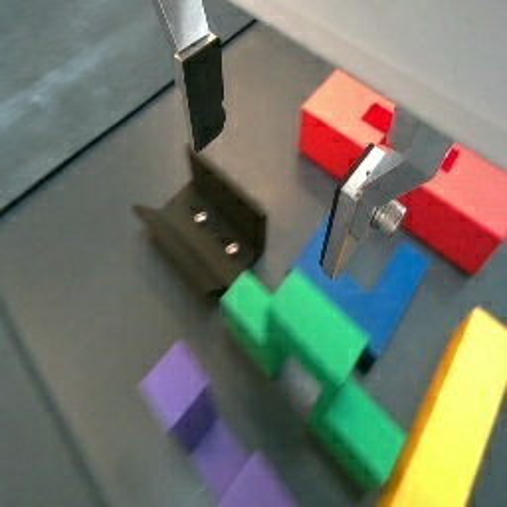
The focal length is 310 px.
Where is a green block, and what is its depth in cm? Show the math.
Pixel: (361, 436)
Opposite edges: (335, 457), (383, 409)
Size in pixels = √((383 − 335)² + (457 − 409)²) = 68 px
Physical size ≈ 5.2 cm
Depth = focal length × physical size / size in pixels = 310 × 5.2 / 68 = 23.7 cm
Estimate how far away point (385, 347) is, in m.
0.297
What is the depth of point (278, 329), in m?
0.214
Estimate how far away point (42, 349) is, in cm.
30.4
